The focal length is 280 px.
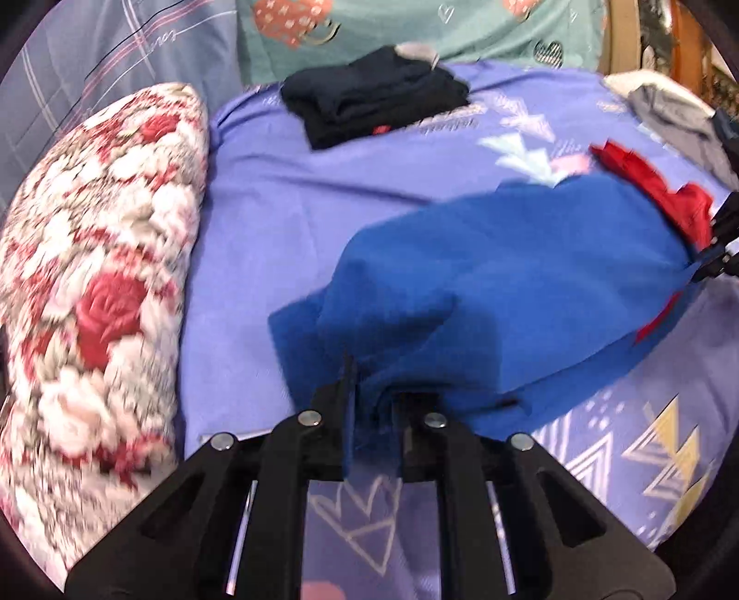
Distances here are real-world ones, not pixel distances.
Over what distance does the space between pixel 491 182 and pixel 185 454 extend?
0.392 metres

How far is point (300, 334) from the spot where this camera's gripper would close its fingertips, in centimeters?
4.6

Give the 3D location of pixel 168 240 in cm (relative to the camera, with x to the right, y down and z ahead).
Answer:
(-18.4, -5.0, 21.0)

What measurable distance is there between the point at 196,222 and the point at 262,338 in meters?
0.184

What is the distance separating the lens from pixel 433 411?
8.0 cm

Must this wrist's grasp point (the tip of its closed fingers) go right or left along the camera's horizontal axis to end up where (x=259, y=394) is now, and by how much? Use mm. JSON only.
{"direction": "left", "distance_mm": 80}

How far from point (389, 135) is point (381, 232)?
10.82 inches

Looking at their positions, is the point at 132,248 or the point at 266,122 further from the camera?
the point at 266,122

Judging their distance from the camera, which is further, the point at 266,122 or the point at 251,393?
the point at 266,122

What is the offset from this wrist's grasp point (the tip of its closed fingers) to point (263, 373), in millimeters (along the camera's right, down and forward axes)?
(-79, 24, 65)

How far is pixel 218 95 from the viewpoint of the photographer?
37.3 cm

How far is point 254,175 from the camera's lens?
0.336 metres

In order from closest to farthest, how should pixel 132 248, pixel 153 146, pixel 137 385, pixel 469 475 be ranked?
pixel 469 475 → pixel 137 385 → pixel 132 248 → pixel 153 146

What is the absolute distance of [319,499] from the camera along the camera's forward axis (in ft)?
0.462

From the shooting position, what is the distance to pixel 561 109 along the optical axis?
383 mm

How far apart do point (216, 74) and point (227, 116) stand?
95 mm

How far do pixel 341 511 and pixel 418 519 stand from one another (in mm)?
47

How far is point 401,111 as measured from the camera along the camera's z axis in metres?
0.329

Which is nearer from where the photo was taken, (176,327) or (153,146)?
(176,327)

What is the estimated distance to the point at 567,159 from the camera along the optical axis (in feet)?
0.993

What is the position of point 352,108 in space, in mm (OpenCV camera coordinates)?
(-22, -240, 308)

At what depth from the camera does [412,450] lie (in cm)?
6.5

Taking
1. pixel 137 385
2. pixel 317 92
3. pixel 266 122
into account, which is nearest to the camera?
pixel 137 385

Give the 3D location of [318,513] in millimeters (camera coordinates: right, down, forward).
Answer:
(-32, 135, 135)

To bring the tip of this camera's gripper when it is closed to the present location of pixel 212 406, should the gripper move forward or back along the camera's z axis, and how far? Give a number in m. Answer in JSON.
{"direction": "forward", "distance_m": 0.048}

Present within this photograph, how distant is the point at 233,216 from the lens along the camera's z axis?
1.006 ft

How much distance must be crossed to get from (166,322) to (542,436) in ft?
0.928
